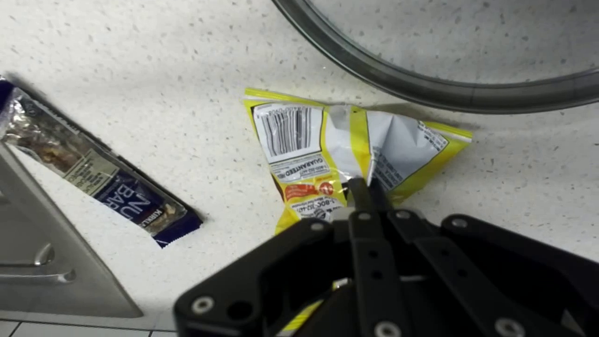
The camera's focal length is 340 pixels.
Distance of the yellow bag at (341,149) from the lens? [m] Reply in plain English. I'd estimate 0.178 m.
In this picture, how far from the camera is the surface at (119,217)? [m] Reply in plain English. Estimated at 0.305 m.
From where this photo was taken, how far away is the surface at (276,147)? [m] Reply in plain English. Roughly 0.195 m.
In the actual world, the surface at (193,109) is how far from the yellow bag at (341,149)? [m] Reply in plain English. Best guess: 0.104 m.
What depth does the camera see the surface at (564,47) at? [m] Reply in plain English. I'd say 0.172 m.
